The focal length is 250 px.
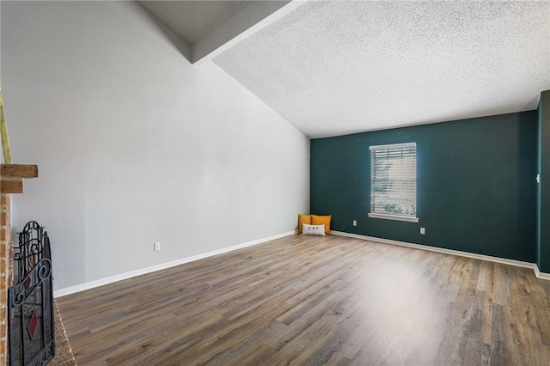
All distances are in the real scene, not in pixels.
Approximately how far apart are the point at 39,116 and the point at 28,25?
941 mm

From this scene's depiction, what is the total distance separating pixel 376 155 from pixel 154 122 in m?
4.40

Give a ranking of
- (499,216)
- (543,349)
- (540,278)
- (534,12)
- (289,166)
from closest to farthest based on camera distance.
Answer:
1. (543,349)
2. (534,12)
3. (540,278)
4. (499,216)
5. (289,166)

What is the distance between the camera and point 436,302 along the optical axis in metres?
2.61

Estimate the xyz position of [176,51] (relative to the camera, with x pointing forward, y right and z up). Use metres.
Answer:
(3.78, -1.51, 2.02)

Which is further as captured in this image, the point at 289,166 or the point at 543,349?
the point at 289,166

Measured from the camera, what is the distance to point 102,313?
2.39 meters

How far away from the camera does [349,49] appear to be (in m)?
3.22

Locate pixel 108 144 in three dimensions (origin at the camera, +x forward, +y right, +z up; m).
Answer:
(3.11, -2.10, 0.48)

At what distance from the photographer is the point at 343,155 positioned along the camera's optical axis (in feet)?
19.4

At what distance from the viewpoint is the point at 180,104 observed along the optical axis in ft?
12.5

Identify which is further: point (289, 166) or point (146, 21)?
point (289, 166)

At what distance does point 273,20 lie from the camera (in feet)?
9.55

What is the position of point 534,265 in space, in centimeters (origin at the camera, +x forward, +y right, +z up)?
(366, 387, -123)

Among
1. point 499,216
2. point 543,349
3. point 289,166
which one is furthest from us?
point 289,166

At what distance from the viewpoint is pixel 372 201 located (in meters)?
5.45

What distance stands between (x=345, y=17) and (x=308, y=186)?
4.25 m

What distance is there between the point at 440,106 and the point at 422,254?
256 centimetres

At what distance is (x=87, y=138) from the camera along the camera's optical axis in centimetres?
295

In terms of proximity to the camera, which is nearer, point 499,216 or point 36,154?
point 36,154

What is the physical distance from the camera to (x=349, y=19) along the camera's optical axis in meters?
2.81

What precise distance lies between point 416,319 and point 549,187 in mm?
2832

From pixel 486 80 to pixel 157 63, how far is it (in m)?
4.55
